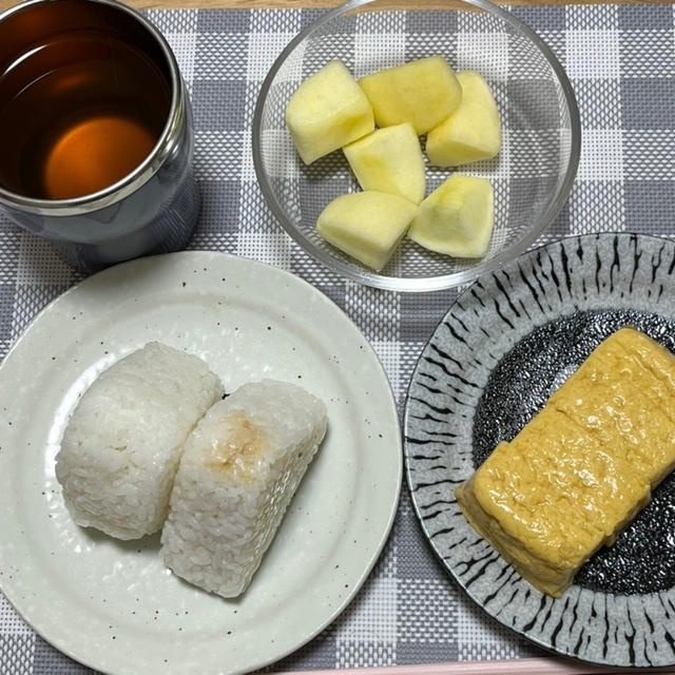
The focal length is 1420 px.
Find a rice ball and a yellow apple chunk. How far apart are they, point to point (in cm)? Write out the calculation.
Rice ball: at (132, 439), depth ~ 56.7 cm
Yellow apple chunk: at (327, 112), depth ~ 60.7 cm
Difference across the image ~ 15.8 cm
Depth difference = 60.7 - 56.7 = 4.0 cm
Straight-line distance = sqrt(difference across the image**2 + depth difference**2) = sqrt(15.8**2 + 4.0**2) = 16.3 cm
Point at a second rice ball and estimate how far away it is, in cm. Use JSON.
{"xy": [239, 483], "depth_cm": 55.6}
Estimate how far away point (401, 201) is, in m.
0.606
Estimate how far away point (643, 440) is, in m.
0.576
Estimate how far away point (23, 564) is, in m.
0.594
